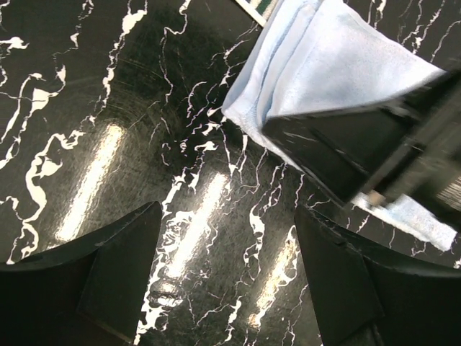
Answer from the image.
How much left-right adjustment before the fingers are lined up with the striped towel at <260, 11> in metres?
Right: 0.030 m.
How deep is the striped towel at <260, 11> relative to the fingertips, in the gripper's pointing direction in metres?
Roughly 0.228 m.
